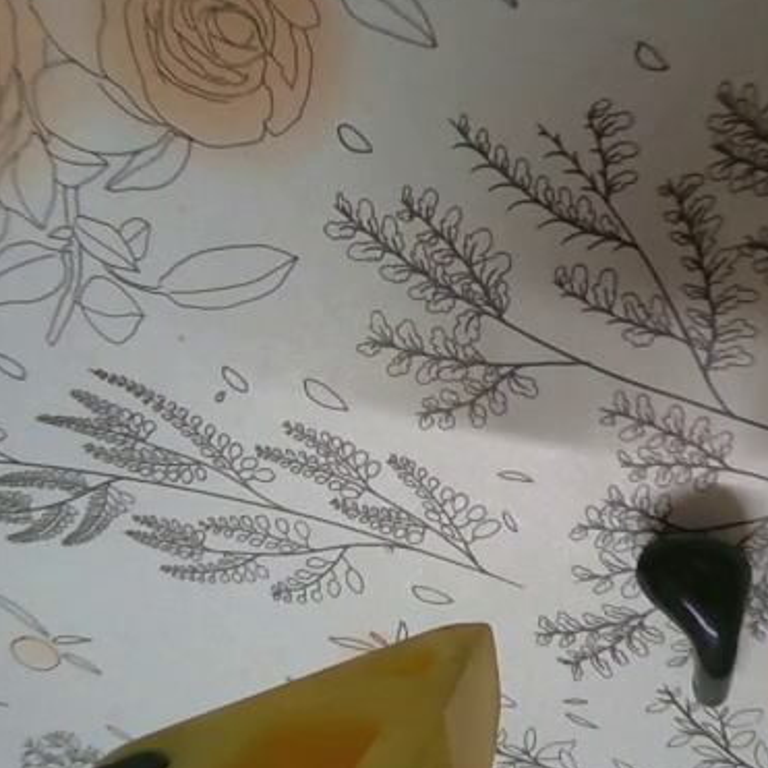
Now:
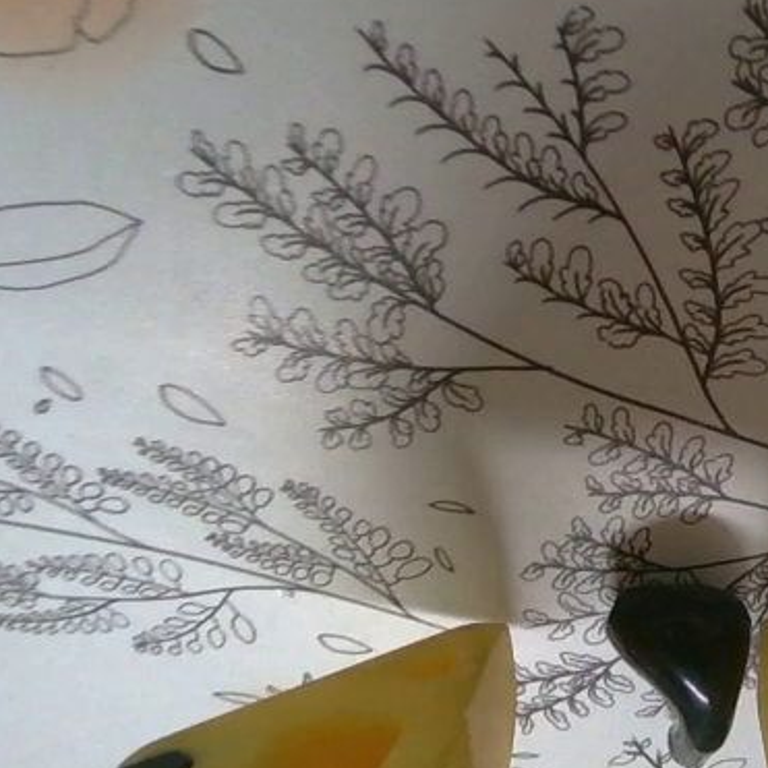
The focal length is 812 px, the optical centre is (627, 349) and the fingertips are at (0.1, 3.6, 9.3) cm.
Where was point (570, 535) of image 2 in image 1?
[607, 500]
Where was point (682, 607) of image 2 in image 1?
[696, 559]
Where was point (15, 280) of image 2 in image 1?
[209, 302]
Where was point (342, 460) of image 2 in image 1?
[433, 438]
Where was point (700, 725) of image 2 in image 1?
[709, 651]
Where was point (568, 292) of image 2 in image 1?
[599, 304]
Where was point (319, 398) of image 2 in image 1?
[418, 388]
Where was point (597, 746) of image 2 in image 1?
[635, 693]
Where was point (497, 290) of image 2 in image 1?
[548, 303]
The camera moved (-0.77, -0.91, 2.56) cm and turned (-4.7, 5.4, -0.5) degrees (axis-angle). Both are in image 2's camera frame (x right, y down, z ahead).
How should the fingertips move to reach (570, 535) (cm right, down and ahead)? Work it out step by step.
In image 1: (607, 500)
Lens distortion: small
Without the rotation = (607, 500) rotated by (4.7, -5.4, 0.5) degrees = (530, 432)
Shift in y = 432 − 535 = -103 px
Pixels from centre = 432 − 349 = 83 px
Depth = (focal length × move down − pixels from centre × move ahead) / shift = (812 × (-0.91) − 83 × 2.56) / (-103) = (-738.92 − 212.48) / (-103) = -951.4 / (-103) = 9.2 cm
Right of the camera = (x − centre x) × depth / focal length = (570 − 627) × 9.2 / 812 = -0.6 cm
Down from the camera = (y − centre y) × depth / focal length = (535 − 349) × 9.2 / 812 = 2.1 cm
Offset = (right, down, depth) − fingertips = (-0.6, 2.1, 9.2) − (0.1, 3.6, 9.3) = (-0.7, -1.5, -0.1) cm
Is that point where the fingertips would close? maybe
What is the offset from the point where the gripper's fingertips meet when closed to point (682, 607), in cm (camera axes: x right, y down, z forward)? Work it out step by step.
In image 1: (696, 559)
Lens distortion: small
Without the rotation = (696, 559) rotated by (4.7, -5.4, 0.5) degrees = (617, 489)
Shift in y = 489 − 607 = -118 px
Pixels from centre = 489 − 349 = 140 px
Depth = (focal length × move down − pixels from centre × move ahead) / shift = (812 × (-0.91) − 140 × 2.56) / (-118) = (-738.92 − 358.4) / (-118) = -1097.32 / (-118) = 9.3 cm
Right of the camera = (x − centre x) × depth / focal length = (682 − 627) × 9.3 / 812 = 0.6 cm
Down from the camera = (y − centre y) × depth / focal length = (607 − 349) × 9.3 / 812 = 3.0 cm
Offset = (right, down, depth) − fingertips = (0.6, 3.0, 9.3) − (0.1, 3.6, 9.3) = (0.5, -0.6, 0.0) cm
Is that point where the fingertips would close? yes
